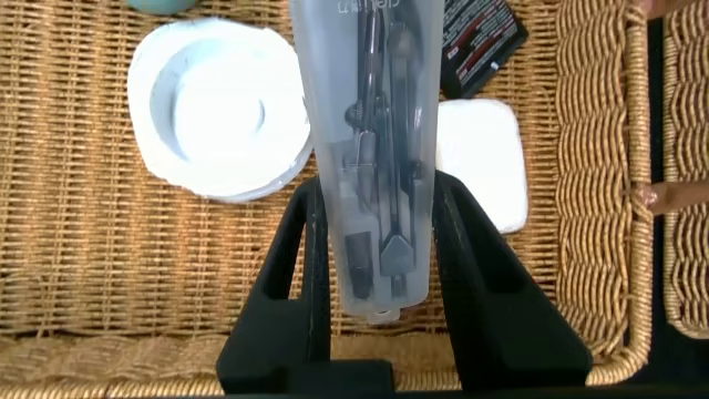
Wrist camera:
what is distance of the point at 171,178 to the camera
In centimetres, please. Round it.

About 19 centimetres.

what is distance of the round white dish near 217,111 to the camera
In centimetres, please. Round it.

About 21 centimetres.

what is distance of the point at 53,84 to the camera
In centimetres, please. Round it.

About 22 centimetres.

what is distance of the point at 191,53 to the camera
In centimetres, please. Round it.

About 20 centimetres.

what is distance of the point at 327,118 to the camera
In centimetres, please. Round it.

About 10 centimetres.

